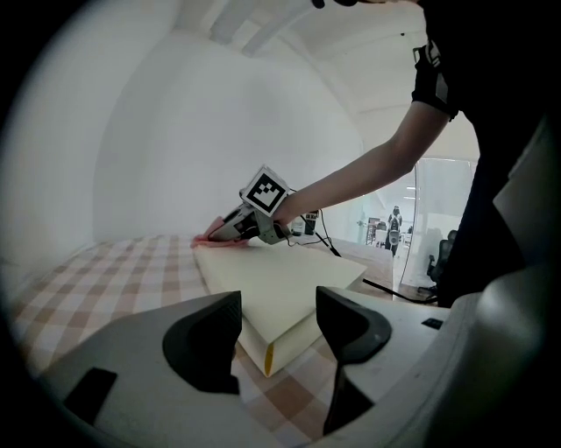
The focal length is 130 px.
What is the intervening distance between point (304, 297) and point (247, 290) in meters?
0.06

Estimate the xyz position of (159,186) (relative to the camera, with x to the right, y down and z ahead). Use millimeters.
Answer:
(-468, -142, 397)

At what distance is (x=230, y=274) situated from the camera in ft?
0.51

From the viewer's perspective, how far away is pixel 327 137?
3.696ft

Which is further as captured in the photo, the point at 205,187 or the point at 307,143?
the point at 307,143

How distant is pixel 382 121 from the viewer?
1805 millimetres

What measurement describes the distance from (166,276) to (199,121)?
0.62 meters

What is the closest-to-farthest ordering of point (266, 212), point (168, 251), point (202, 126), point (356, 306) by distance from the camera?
point (356, 306), point (266, 212), point (168, 251), point (202, 126)

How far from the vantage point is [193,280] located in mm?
217

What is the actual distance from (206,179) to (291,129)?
0.67 m

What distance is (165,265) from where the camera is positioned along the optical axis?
9.41 inches

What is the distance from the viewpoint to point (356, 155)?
5.708 ft

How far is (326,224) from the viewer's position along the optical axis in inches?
50.02

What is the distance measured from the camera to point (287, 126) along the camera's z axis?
776 mm

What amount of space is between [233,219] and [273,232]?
8.6 cm

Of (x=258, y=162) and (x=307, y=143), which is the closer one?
(x=258, y=162)

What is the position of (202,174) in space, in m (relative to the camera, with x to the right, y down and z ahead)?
(-0.340, -0.211, 0.503)
